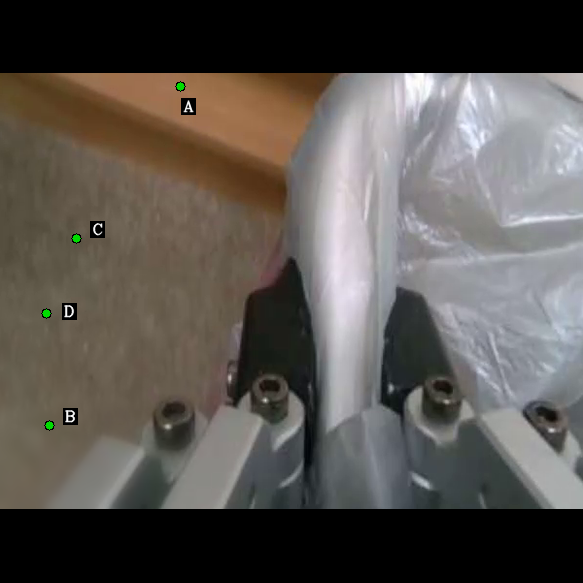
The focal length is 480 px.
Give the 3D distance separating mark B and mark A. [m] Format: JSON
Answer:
{"answer_m": 0.239}
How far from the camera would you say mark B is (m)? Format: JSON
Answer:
{"answer_m": 0.349}
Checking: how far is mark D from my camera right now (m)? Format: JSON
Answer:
{"answer_m": 0.378}
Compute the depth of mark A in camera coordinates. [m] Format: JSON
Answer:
{"answer_m": 0.423}
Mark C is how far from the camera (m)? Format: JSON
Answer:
{"answer_m": 0.408}
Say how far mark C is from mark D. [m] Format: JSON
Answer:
{"answer_m": 0.057}
